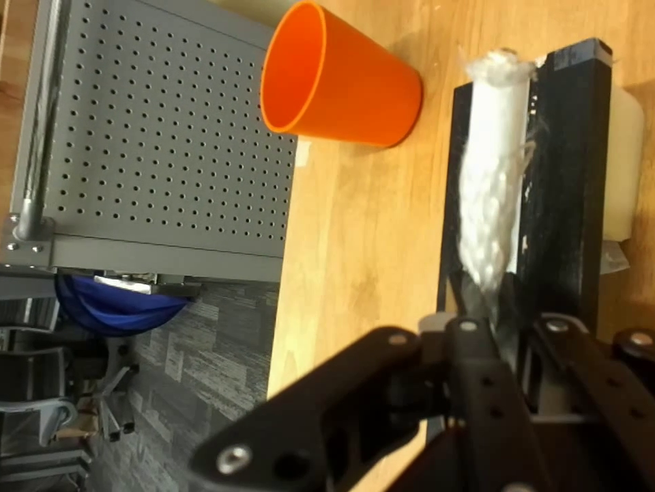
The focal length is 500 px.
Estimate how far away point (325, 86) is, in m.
0.274
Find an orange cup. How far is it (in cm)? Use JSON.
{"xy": [341, 91], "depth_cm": 28.2}
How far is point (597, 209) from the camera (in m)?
0.172
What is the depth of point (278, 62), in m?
0.327
